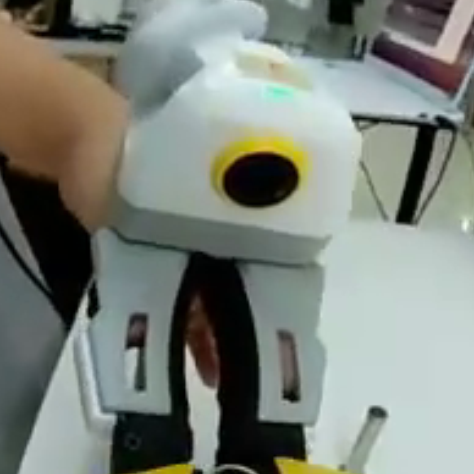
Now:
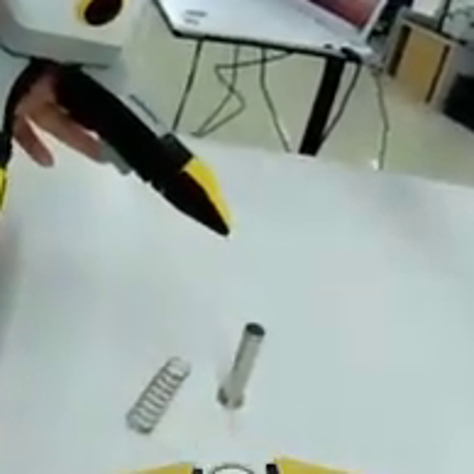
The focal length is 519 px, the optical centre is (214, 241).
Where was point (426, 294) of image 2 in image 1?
out of view
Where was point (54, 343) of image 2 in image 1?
hidden
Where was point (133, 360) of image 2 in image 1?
hidden
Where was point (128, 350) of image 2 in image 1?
hidden
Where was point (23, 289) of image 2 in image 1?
hidden
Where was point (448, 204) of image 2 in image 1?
out of view
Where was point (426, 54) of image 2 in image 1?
out of view
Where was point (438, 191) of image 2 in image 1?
out of view
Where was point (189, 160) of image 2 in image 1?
moved
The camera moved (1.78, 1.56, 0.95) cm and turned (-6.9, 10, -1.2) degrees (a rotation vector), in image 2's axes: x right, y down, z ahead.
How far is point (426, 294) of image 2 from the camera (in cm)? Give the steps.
Match in image 1: out of view, so can't triangulate
Depth by eye ≈ 45.1 cm
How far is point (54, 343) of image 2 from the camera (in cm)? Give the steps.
Match in image 1: hidden, so can't triangulate
Depth by eye ≈ 30.6 cm
